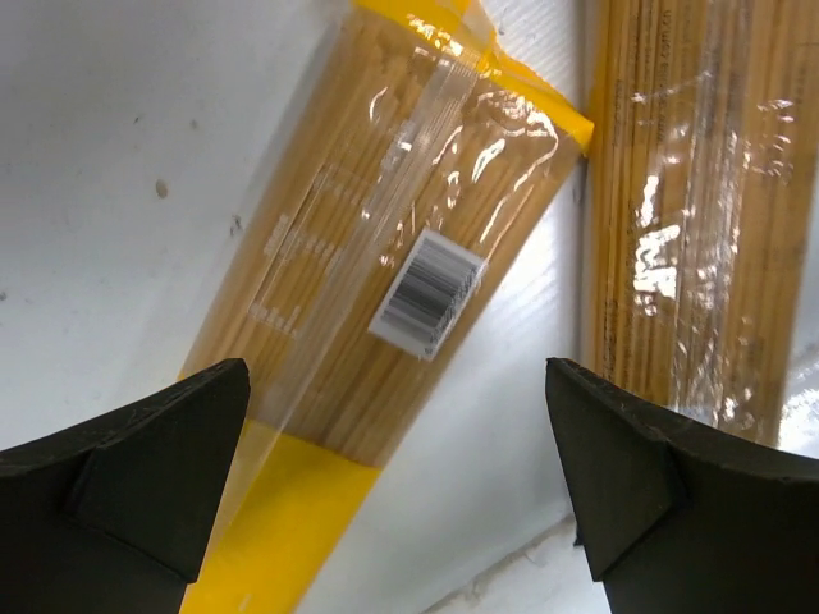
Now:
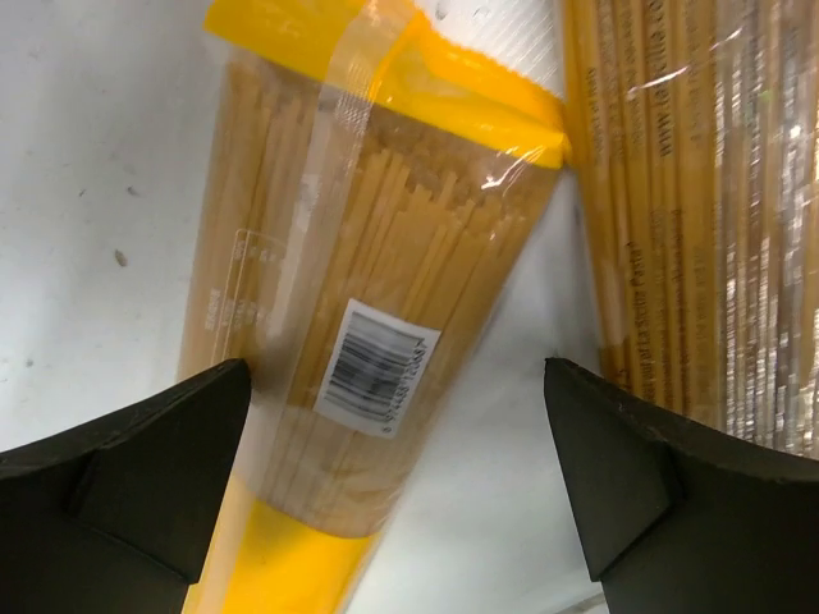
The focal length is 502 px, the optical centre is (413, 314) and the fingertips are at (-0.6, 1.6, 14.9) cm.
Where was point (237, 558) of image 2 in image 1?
[249, 490]
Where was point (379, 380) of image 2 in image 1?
[433, 301]
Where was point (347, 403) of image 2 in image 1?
[400, 323]
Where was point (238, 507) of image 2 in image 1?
[256, 445]
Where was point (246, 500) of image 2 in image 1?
[267, 437]
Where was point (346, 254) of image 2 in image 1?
[429, 188]
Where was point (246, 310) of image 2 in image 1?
[305, 241]
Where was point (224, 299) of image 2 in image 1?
[289, 227]
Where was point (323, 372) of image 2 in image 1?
[384, 293]
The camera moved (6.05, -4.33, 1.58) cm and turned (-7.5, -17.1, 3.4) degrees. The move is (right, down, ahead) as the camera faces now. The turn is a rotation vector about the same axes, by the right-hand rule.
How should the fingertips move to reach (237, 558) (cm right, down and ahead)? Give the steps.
Same point in image 1: (249, 490)
Lens distortion: small
With the camera's turn undone = (249, 490) rotated by (7.5, 17.1, -3.4) degrees = (415, 417)
Shift in x = 415 − 237 = 178 px
Pixels from centre = 415 − 413 = 2 px
Depth = (focal length × move right − pixels from centre × move ahead) ÷ shift = (502 × 6.05 − 2 × 1.58) ÷ 178 = (3037.1 − 3.16) ÷ 178 = 3033.94 ÷ 178 = 17.0 cm
Right of the camera = (x − centre x) × depth ÷ focal length = (237 − 413) × 17.0 ÷ 502 = -6.0 cm
Down from the camera = (y − centre y) × depth ÷ focal length = (558 − 314) × 17.0 ÷ 502 = 8.3 cm
Offset = (right, down, depth) − fingertips = (-6.0, 8.3, 17.0) − (-0.6, 1.6, 14.9) = (-5.4, 6.7, 2.1) cm
If I closed now, would that point be between the fingertips? no
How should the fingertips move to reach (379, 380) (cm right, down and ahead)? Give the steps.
Same point in image 1: (433, 301)
Lens distortion: small
With the camera's turn undone = (433, 301) rotated by (7.5, 17.1, -3.4) degrees = (588, 225)
Shift in x = 588 − 379 = 209 px
Pixels from centre = 588 − 413 = 175 px
Depth = (focal length × move right − pixels from centre × move ahead) ÷ shift = (502 × 6.05 − 175 × 1.58) ÷ 209 = (3037.1 − 276.5) ÷ 209 = 2760.6 ÷ 209 = 13.2 cm
Right of the camera = (x − centre x) × depth ÷ focal length = (379 − 413) × 13.2 ÷ 502 = -0.9 cm
Down from the camera = (y − centre y) × depth ÷ focal length = (380 − 314) × 13.2 ÷ 502 = 1.7 cm
Offset = (right, down, depth) − fingertips = (-0.9, 1.7, 13.2) − (-0.6, 1.6, 14.9) = (-0.3, 0.1, -1.7) cm
If I closed now, would that point be between the fingertips? maybe
